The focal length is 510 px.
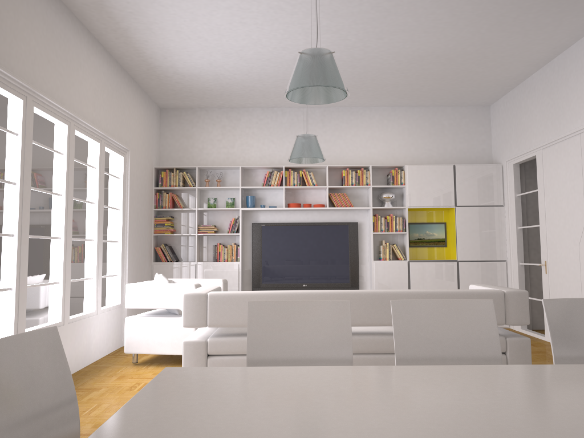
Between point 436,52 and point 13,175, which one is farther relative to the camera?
point 436,52

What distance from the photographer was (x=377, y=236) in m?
7.96

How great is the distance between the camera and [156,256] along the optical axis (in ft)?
25.8

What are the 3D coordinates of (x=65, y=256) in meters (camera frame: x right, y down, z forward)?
(-2.13, 0.46, 4.76)

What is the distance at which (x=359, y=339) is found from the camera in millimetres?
3796

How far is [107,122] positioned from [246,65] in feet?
5.99

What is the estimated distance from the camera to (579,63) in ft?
18.6

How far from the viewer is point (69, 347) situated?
4818 mm

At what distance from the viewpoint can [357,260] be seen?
7847 millimetres

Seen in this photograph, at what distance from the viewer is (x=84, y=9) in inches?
192

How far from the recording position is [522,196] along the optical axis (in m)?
7.49

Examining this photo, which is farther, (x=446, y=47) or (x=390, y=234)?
(x=390, y=234)

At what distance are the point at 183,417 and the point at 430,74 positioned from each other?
629 centimetres

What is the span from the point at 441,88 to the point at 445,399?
6.53m

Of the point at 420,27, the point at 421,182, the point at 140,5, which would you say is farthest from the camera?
the point at 421,182

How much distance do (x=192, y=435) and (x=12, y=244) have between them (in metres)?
3.36

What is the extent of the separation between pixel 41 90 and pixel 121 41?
158 centimetres

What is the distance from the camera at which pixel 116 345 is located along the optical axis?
20.0ft

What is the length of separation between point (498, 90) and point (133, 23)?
5.16m

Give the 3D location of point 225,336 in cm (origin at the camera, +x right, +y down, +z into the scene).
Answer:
(-51, 98, 386)

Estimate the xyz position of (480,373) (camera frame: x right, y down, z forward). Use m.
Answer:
(0.66, 0.58, 1.77)

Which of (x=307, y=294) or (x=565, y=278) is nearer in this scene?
(x=307, y=294)

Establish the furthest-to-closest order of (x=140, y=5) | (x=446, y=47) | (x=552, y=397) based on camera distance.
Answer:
1. (x=446, y=47)
2. (x=140, y=5)
3. (x=552, y=397)
